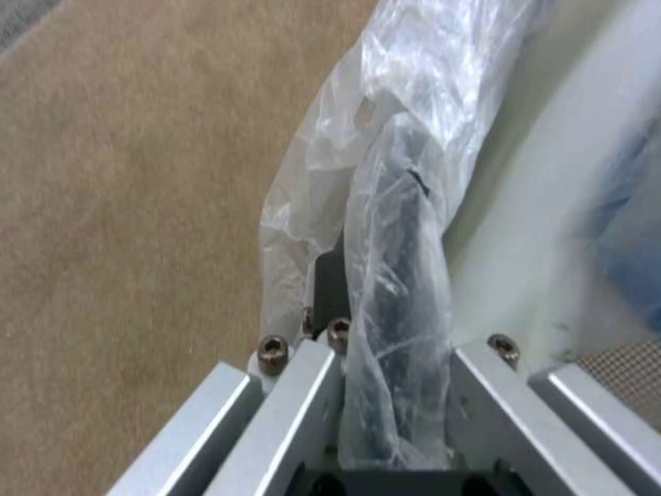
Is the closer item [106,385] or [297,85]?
[106,385]

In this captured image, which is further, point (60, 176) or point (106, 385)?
point (60, 176)

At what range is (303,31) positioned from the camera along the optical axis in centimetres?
61.5

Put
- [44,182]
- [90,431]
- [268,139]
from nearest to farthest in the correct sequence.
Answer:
[90,431] < [44,182] < [268,139]

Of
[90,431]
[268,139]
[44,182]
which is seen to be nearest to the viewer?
[90,431]

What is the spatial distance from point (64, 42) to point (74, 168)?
153 millimetres

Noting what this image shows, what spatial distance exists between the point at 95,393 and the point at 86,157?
0.217 m

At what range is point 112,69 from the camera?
0.468m

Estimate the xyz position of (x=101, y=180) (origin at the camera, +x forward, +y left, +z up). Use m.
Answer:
(0.414, 0.279, 0.062)

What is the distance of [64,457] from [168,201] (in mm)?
229

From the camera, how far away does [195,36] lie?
20.93 inches

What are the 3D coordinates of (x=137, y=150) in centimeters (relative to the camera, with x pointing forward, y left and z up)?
(44.1, 25.0, 9.5)

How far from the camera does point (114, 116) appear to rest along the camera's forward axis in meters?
0.446

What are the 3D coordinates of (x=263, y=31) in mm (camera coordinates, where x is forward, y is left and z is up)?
(583, 115, 277)

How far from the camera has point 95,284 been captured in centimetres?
37.5

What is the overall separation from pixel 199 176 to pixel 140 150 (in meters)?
0.077

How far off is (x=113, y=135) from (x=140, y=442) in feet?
0.938

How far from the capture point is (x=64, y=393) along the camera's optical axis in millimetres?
335

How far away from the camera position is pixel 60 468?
31.6 centimetres

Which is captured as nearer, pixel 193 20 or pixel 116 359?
pixel 116 359

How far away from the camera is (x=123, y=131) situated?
443 millimetres

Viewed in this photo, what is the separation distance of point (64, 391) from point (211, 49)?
401mm

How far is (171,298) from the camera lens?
397 millimetres
